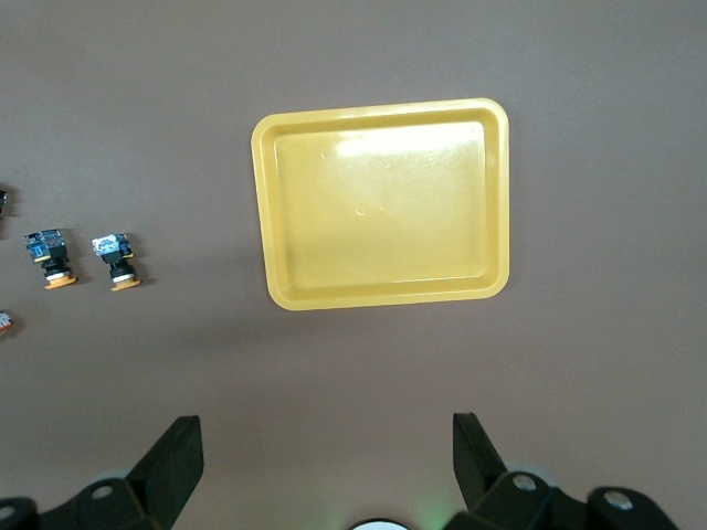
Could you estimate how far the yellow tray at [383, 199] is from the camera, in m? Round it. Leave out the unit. 0.59
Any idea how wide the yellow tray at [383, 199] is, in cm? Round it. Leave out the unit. 33
